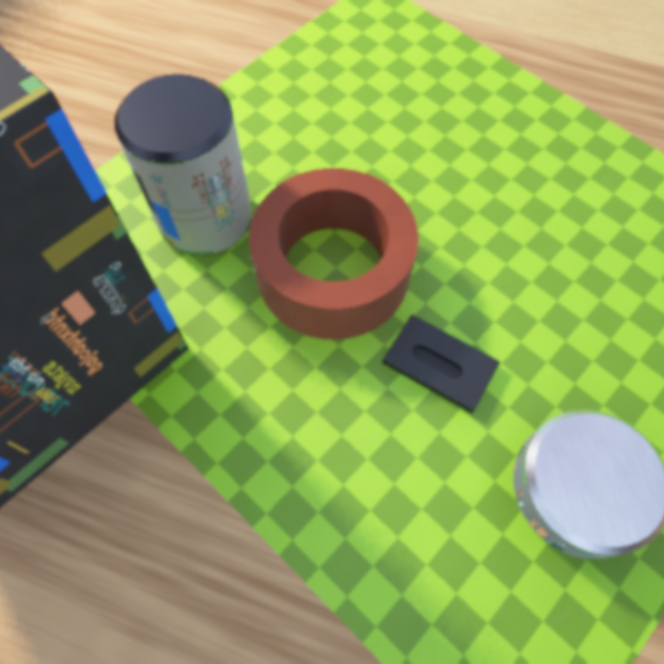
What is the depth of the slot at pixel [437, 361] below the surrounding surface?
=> roughly 0.5 centimeters
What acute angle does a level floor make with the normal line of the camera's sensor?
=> roughly 65°
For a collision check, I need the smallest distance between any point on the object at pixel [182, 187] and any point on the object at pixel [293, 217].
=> roughly 1.6 centimeters
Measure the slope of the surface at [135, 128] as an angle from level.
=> roughly 0°
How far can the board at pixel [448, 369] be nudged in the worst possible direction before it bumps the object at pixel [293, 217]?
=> roughly 1.1 centimeters
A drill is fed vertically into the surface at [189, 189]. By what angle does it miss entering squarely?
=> roughly 90°
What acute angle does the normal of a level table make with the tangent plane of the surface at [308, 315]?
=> roughly 0°
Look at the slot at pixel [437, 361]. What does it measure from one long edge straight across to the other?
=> roughly 1.2 centimeters
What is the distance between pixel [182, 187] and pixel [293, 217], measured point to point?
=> roughly 8.4 centimeters
